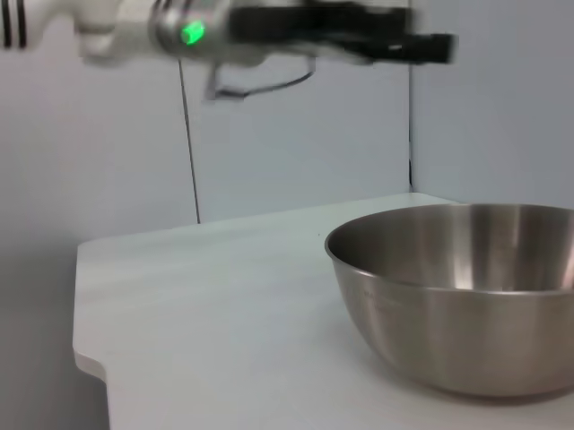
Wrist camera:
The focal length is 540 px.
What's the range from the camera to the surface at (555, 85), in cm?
67.6
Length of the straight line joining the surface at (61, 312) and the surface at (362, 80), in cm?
61.2
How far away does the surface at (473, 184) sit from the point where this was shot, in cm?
85.3
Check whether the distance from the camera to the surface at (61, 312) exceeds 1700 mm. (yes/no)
no
